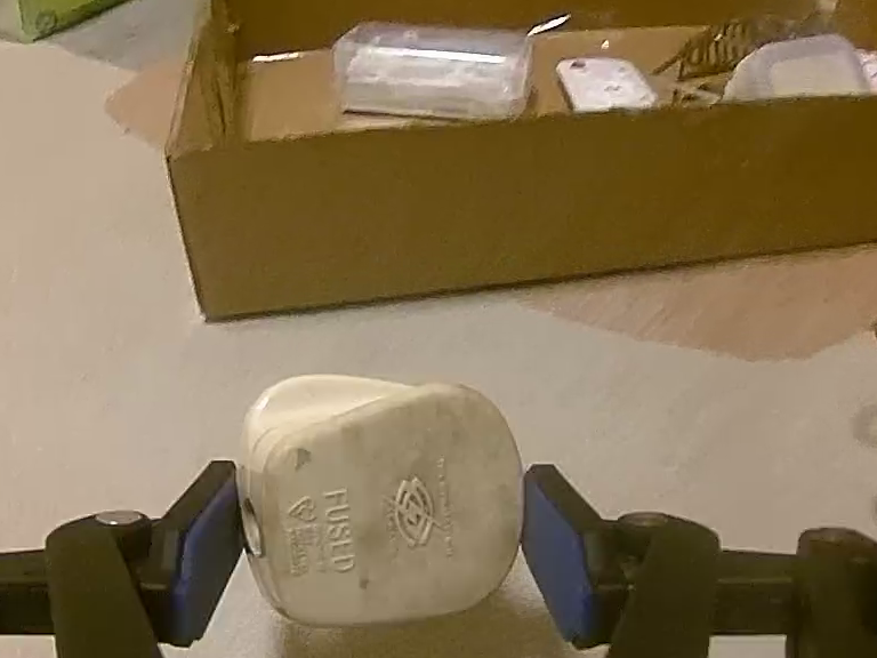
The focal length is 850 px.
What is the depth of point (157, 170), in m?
0.367
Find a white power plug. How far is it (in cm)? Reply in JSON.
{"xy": [379, 490], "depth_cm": 13.9}
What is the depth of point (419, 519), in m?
0.140
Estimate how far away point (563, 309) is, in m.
0.280
